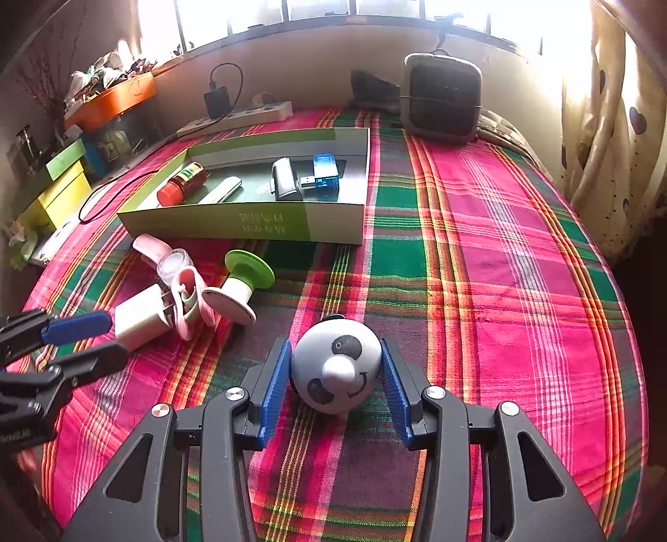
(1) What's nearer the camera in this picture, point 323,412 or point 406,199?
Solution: point 323,412
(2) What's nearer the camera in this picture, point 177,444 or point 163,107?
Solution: point 177,444
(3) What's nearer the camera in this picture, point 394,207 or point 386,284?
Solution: point 386,284
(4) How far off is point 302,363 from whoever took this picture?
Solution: Looks like 10.8 cm.
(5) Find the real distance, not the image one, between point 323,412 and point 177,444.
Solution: Roughly 6.5 cm.
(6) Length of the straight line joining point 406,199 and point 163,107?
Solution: About 70.1 cm apart.
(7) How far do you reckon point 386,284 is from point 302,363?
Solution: Looks like 7.3 cm.
